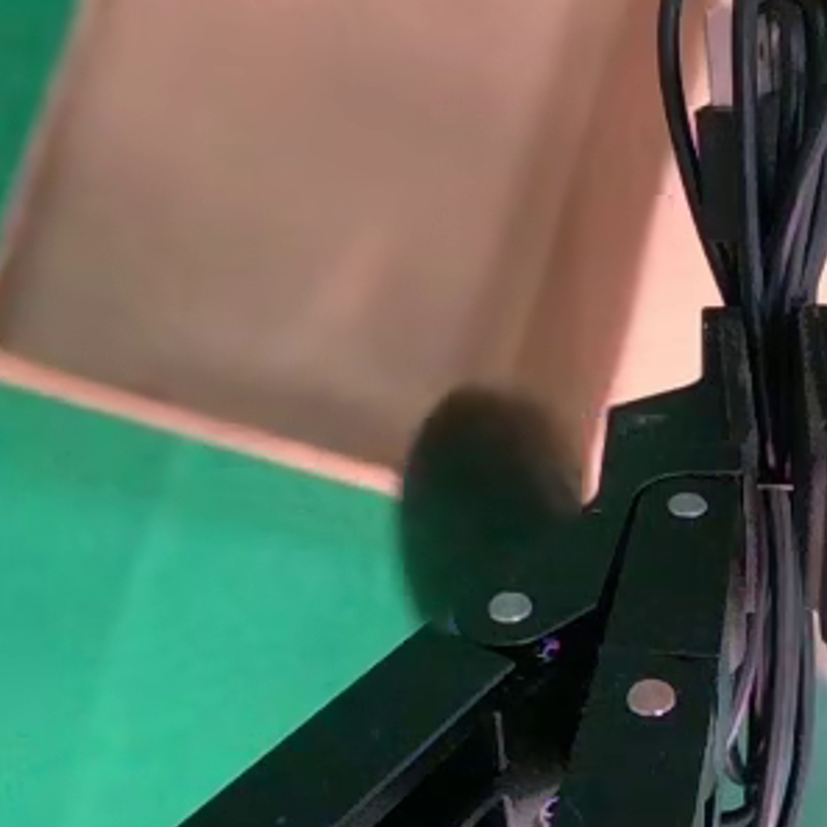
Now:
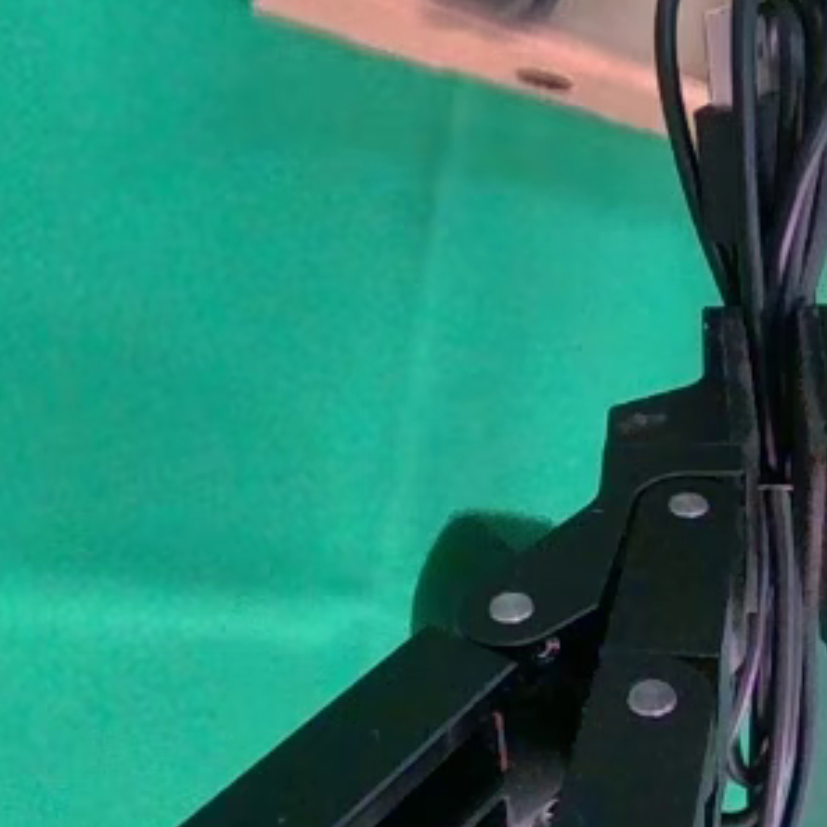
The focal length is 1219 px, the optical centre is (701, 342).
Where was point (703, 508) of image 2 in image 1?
on the gripper
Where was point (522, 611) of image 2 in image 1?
on the gripper
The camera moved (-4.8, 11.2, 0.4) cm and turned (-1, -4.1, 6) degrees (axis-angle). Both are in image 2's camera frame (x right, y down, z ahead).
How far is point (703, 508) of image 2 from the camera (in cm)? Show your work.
Match in image 1: it moves with the camera, so can't triangulate
Depth ≈ 11.8 cm
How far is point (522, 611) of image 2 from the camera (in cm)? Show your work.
Match in image 1: it moves with the camera, so can't triangulate
Depth ≈ 10.3 cm
